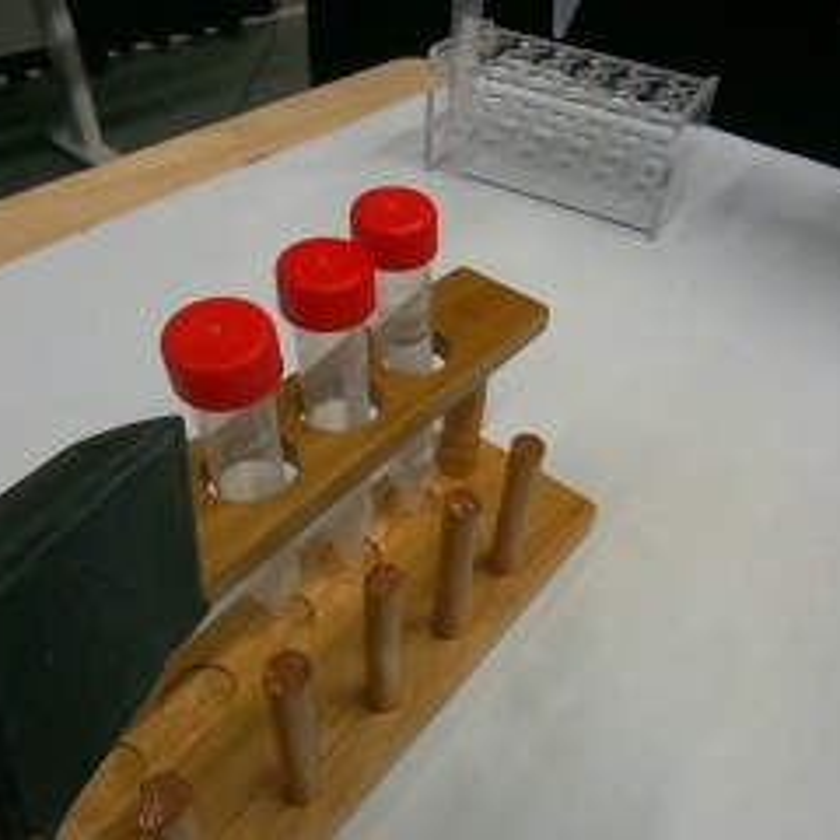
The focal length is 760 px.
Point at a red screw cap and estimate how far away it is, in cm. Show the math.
Location: (222, 348)
Opposite edges: (207, 299), (235, 408)
Apparent size = √((235 − 207)² + (408 − 299)²) = 113 px
Physical size ≈ 2.1 cm
Distance from the camera = focal length × physical size / apparent size = 760 × 2.1 / 113 = 14.1 cm
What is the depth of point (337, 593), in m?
0.24
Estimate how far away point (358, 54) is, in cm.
143.4
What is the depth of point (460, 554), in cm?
20.0
